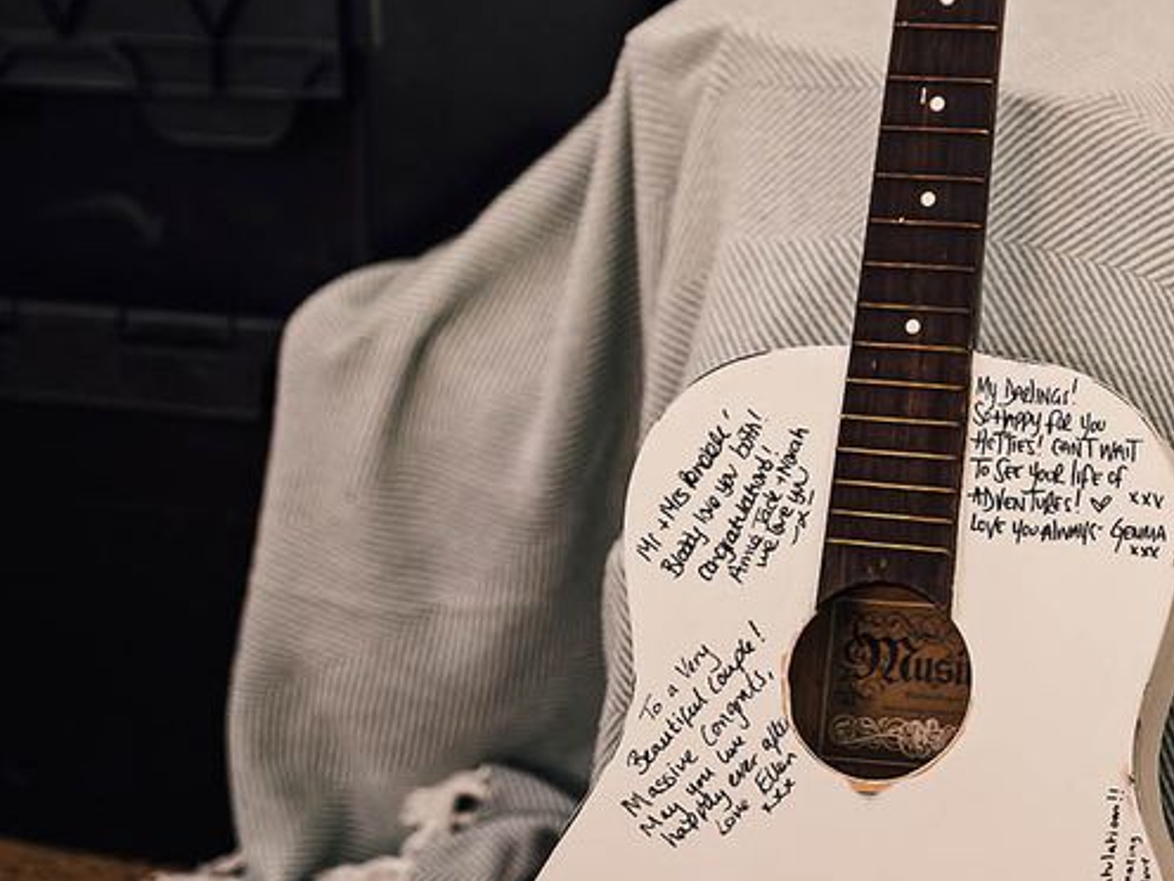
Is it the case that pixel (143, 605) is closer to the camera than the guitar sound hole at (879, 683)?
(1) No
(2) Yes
1
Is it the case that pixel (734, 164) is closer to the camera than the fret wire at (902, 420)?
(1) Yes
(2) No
2
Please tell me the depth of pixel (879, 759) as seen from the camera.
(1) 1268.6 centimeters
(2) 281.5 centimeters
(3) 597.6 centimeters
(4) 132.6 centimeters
4
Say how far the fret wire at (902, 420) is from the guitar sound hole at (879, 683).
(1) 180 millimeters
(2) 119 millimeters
2
